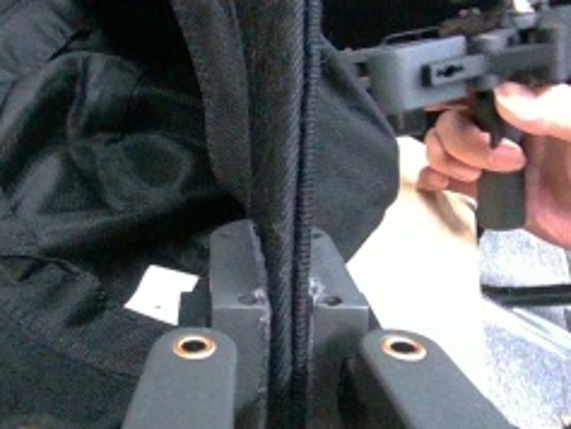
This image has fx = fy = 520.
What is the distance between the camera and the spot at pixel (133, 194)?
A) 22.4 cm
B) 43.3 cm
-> A
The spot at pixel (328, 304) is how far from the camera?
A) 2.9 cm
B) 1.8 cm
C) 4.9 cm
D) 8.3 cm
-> D
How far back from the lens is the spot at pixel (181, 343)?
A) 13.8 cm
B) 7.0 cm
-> B
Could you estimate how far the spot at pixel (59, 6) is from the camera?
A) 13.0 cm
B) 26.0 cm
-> B
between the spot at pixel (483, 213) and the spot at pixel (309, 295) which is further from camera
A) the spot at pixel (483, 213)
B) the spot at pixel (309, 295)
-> A
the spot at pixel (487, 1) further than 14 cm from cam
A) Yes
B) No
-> A
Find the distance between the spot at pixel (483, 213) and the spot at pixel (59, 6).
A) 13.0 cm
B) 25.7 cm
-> B
